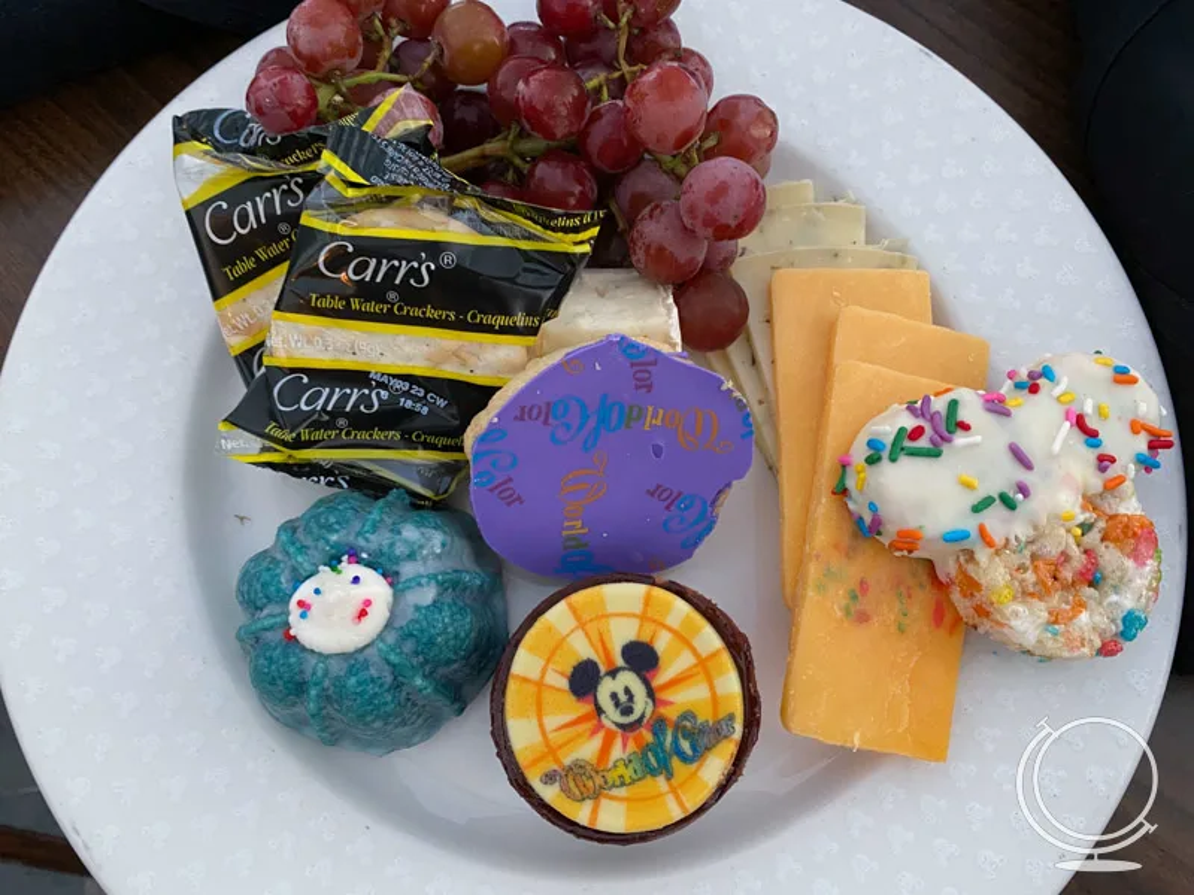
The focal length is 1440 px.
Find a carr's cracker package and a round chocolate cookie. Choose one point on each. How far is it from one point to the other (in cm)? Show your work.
Carr's cracker package: pixel (403, 309), depth ≈ 31.9 cm
Round chocolate cookie: pixel (624, 709), depth ≈ 31.1 cm
Offset across the image ≈ 10.0 cm
Depth offset = 31.9 − 31.1 = 0.8 cm
Total distance = √(offset across the image² + depth offset²) = √(10.0² + 0.8²) = 10.0 cm
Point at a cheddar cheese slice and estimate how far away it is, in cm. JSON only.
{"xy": [867, 609], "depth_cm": 33.2}
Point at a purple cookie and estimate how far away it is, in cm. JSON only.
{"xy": [608, 461], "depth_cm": 32.2}
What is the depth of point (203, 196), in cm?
32.0
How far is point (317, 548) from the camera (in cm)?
32.9
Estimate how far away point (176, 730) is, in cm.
33.9
